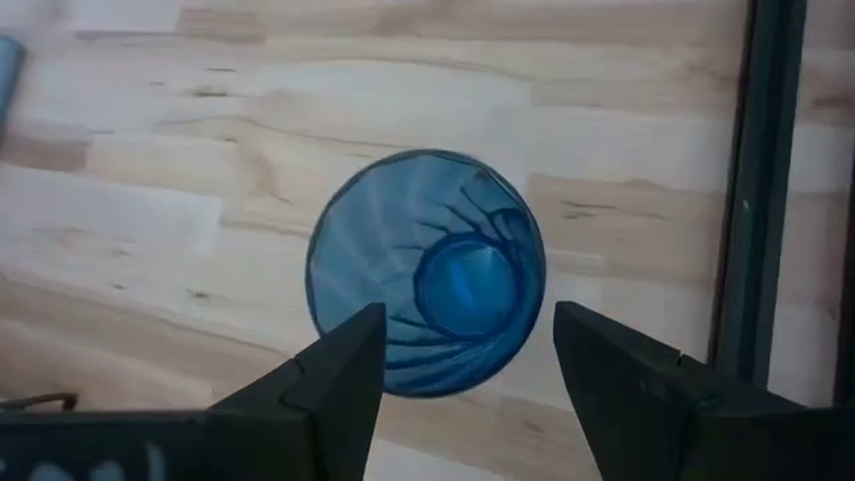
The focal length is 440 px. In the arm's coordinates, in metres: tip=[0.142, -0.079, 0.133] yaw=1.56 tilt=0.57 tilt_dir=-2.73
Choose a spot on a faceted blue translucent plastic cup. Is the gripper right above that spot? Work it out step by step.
Faceted blue translucent plastic cup: at (428, 273)
Going straight down, the gripper lands at: (490, 314)
Offset right in the image ~ -0.022 m
Offset up in the image ~ 0.015 m
Image right, in the arm's axes = (cos(yaw), sin(yaw)) = (cos(1.56), sin(1.56)) = (0.011, 1.000)
Image up, in the arm's axes = (-sin(yaw), cos(yaw)) = (-1.000, 0.011)
Move = offset right * image right + offset up * image up = -0.022 * (0.011, 1.000) + 0.015 * (-1.000, 0.011) = (-0.015, -0.022) m
Target = tip + move = (0.142, -0.079) + (-0.015, -0.022) = (0.127, -0.101) m
Distance to move = sqrt((-0.015)**2 + (-0.022)**2) = 0.027 m
Lined up (within 0.02 m)? 0.027 >= 0.02, so no
